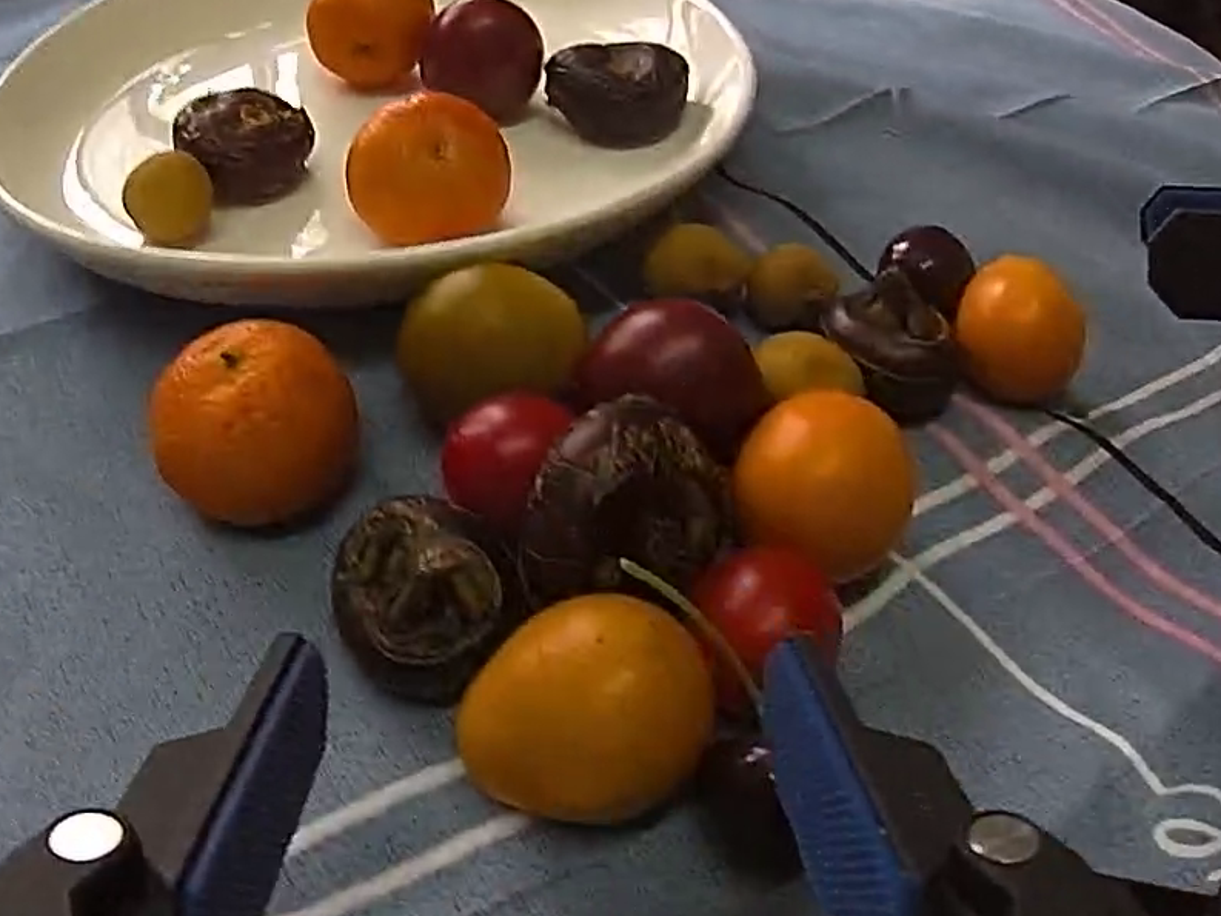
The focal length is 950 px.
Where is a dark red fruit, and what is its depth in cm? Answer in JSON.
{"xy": [496, 447], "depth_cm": 17.7}
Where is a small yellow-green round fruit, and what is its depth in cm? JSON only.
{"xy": [171, 183], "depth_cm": 24.2}
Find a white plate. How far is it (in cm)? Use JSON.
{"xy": [94, 93], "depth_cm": 30.5}
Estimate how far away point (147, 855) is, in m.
0.073
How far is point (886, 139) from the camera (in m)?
0.316
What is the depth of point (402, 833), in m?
0.148
